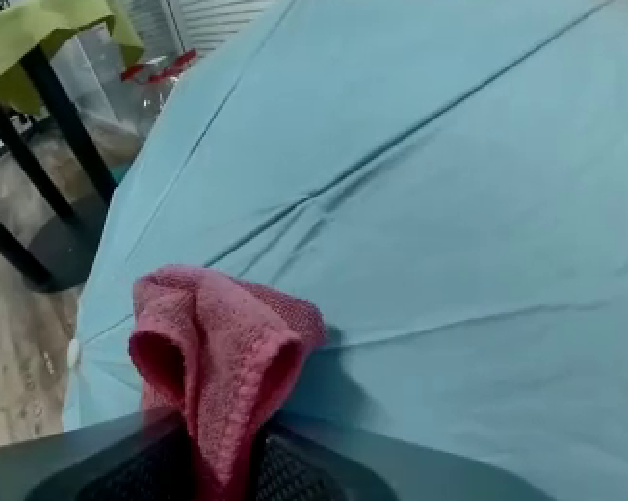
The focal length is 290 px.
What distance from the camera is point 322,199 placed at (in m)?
0.125

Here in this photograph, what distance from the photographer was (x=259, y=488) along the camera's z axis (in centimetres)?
7.6

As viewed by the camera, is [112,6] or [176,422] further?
[112,6]

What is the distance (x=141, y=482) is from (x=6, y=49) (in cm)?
64.0

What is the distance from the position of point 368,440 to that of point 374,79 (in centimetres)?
14.7

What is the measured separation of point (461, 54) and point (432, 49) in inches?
0.57

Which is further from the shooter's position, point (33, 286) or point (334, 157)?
point (33, 286)

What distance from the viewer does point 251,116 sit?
0.165 m

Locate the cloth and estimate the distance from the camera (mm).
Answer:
(212, 340), 83 mm

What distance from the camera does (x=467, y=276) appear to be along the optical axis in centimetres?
9.8

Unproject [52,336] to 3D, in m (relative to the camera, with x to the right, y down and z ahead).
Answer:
(-0.783, 0.277, 0.636)

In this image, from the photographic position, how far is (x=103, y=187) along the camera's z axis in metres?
0.836

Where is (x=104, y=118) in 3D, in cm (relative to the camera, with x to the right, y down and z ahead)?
(-148.5, -102.4, 167.3)

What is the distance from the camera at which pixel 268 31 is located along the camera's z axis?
19.8 cm

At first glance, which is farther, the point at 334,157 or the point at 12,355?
the point at 12,355

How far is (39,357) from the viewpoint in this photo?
58.6 cm

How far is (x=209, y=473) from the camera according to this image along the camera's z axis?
7.2 cm

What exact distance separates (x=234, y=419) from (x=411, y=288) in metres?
0.071

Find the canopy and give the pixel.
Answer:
(509, 164)
